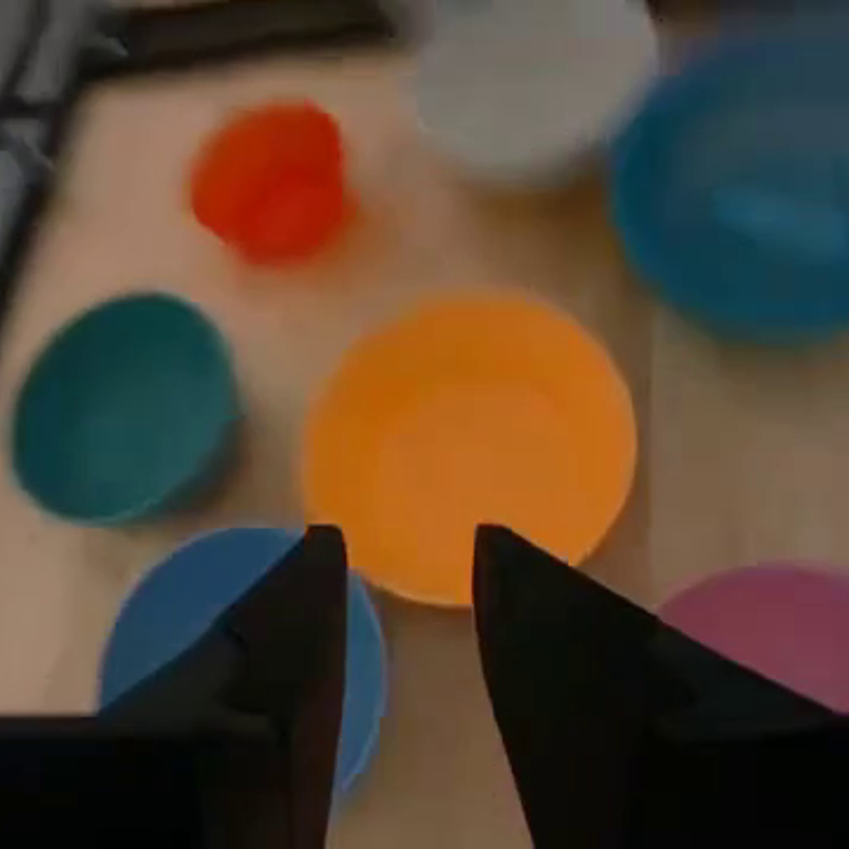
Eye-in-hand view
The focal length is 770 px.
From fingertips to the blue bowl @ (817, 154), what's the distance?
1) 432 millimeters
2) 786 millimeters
1
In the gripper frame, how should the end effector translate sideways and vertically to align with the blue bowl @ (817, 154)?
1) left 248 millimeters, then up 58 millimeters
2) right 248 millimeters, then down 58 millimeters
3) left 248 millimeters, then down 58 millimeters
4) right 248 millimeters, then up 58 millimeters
4
